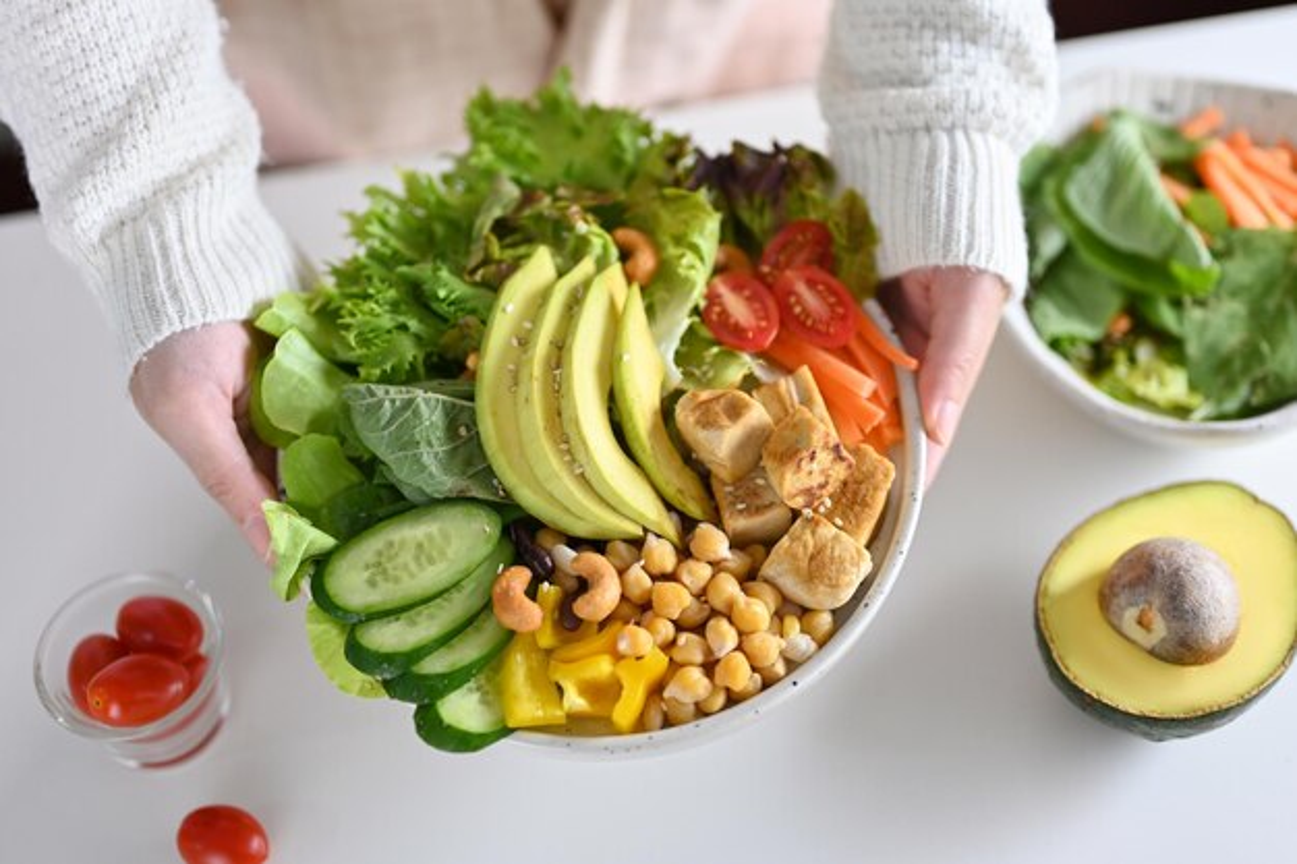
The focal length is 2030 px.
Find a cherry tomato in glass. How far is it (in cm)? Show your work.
Pixel: (137, 690)
Opposite edges: (88, 701), (187, 678)
Size in the image = √((187 − 88)² + (701 − 678)²) = 102 px
Physical size ≈ 3.4 cm
Distance from the camera = focal length × physical size ÷ size in the image = 2030 × 3.4 ÷ 102 = 67.7 cm
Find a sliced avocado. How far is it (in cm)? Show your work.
Pixel: (504, 390)
Opposite edges: (510, 276), (529, 512)
Size in the image = √((529 − 510)² + (512 − 276)²) = 237 px
Physical size ≈ 7.6 cm
Distance from the camera = focal length × physical size ÷ size in the image = 2030 × 7.6 ÷ 237 = 65.1 cm
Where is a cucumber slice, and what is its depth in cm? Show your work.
Pixel: (405, 560)
Opposite edges: (315, 601), (498, 516)
Size in the image = √((498 − 315)² + (601 − 516)²) = 202 px
Physical size ≈ 6.3 cm
Distance from the camera = focal length × physical size ÷ size in the image = 2030 × 6.3 ÷ 202 = 63.3 cm
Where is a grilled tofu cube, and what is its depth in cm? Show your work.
Pixel: (817, 564)
Opposite edges: (765, 562), (871, 566)
Size in the image = √((871 − 765)² + (566 − 562)²) = 106 px
Physical size ≈ 3.3 cm
Distance from the camera = focal length × physical size ÷ size in the image = 2030 × 3.3 ÷ 106 = 63.2 cm
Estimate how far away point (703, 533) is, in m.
0.641
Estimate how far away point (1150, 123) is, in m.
0.809
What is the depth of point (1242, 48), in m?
0.865
